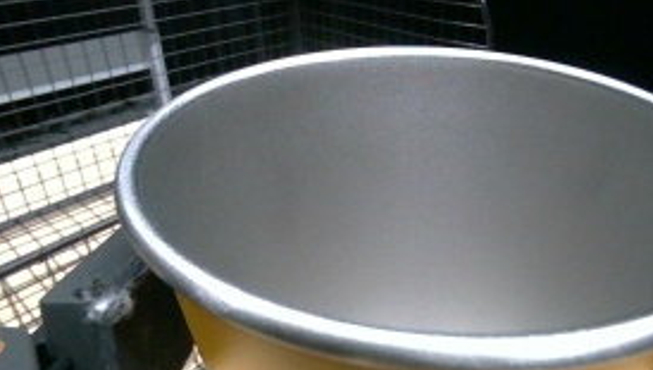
By my estimate, the surface at (423, 323) is 13.2 centimeters from the camera.
The camera is separated from the surface at (308, 139) by 11.3 centimeters.
The surface at (129, 180) is at a depth of 6.7 centimeters.
The distance from the surface at (387, 347) to the surface at (129, 180) is 4.1 centimeters.
The photo places the surface at (380, 146) at a depth of 12.3 centimeters.
